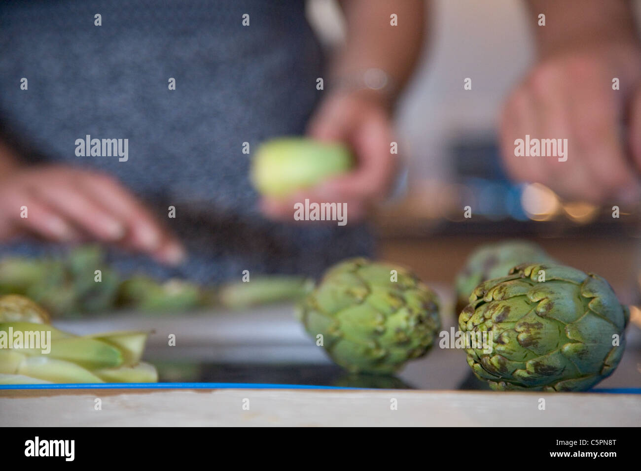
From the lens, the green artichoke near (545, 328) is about 0.500m away.
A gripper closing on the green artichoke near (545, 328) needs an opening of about 0.090m.
